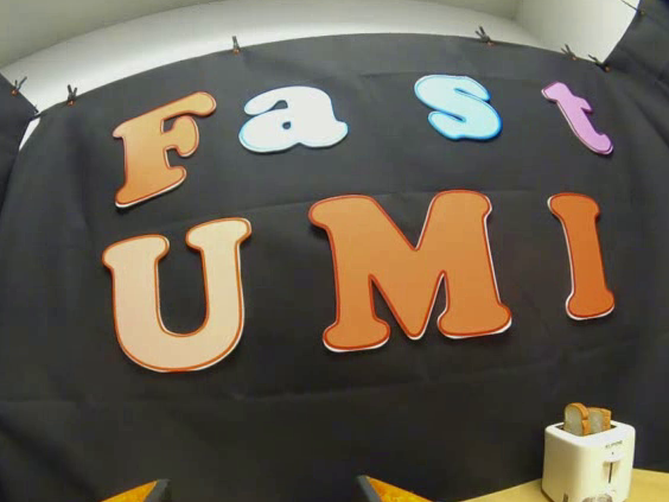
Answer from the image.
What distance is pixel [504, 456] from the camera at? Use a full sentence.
Pixel [504, 456] lies at roughly 581 millimeters from the camera.
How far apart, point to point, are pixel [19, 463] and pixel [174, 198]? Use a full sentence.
Measured point to point, pixel [19, 463] and pixel [174, 198] are 708 millimeters apart.
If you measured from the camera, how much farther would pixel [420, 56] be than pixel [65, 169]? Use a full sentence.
From the viewpoint, pixel [420, 56] is farther than pixel [65, 169] by approximately 187 millimeters.
